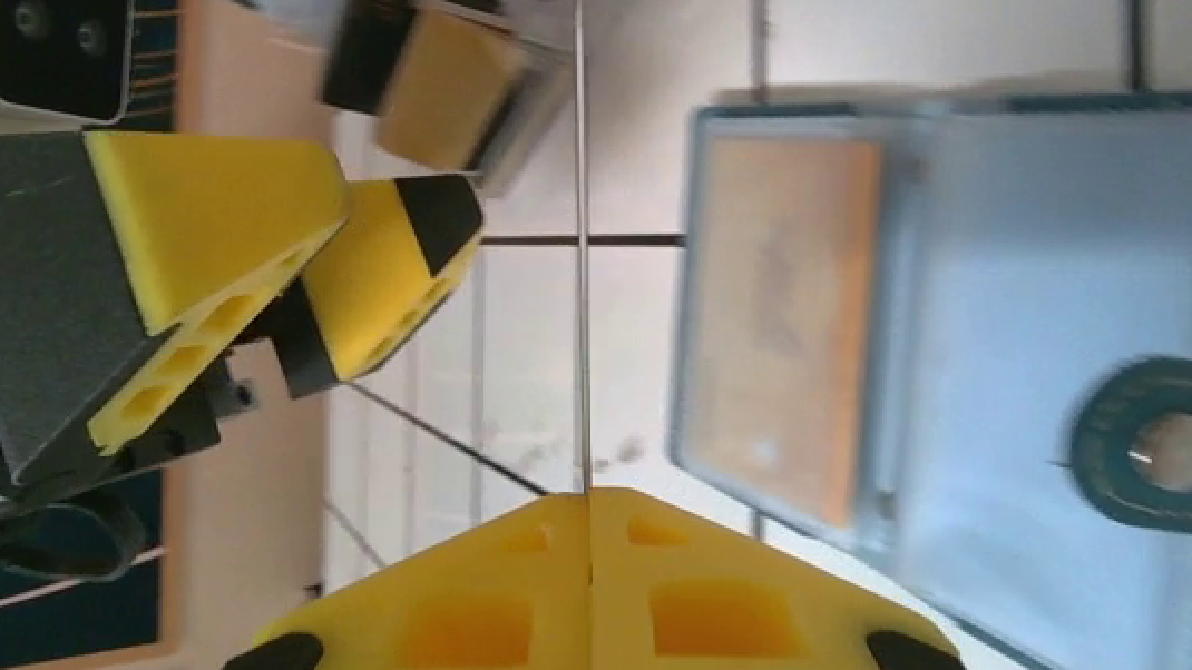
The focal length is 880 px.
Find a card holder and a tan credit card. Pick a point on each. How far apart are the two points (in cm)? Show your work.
Card holder: at (1059, 241), depth ~ 15.3 cm
Tan credit card: at (787, 223), depth ~ 20.9 cm
Difference in the image plane ~ 3.4 cm
Depth difference = 20.9 - 15.3 = 5.6 cm
Straight-line distance = sqrt(difference in the image plane**2 + depth difference**2) = sqrt(3.4**2 + 5.6**2) = 6.6 cm
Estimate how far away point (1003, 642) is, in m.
0.157
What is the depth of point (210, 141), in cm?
14.6
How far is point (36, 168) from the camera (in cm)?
13.9
